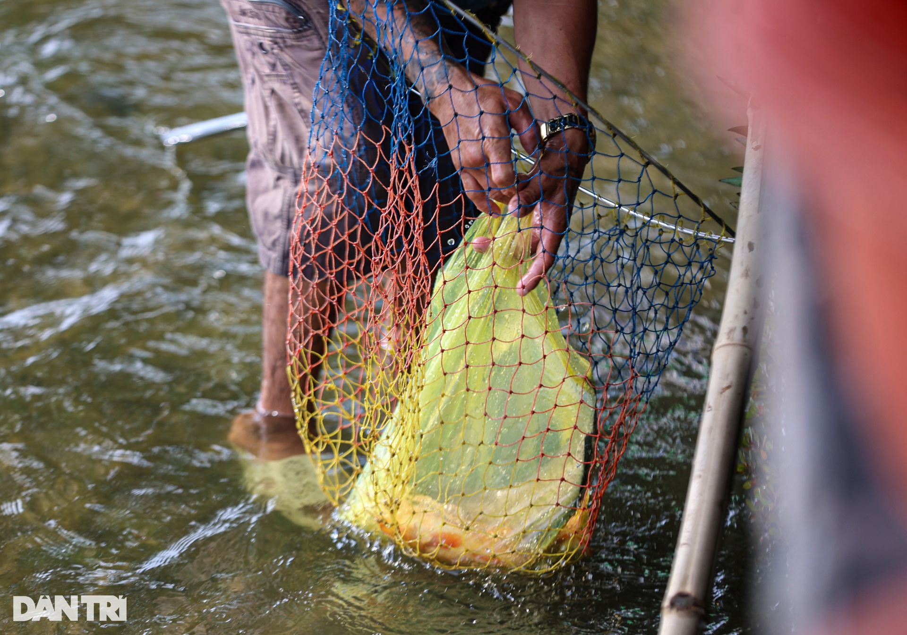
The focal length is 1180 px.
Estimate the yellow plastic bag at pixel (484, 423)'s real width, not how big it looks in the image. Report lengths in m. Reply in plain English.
0.23m, roughly.
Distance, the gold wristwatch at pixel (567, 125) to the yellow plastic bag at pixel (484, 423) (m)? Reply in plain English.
The distance is about 0.34m.
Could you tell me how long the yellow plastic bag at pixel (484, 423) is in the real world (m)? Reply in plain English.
Approximately 0.41m.
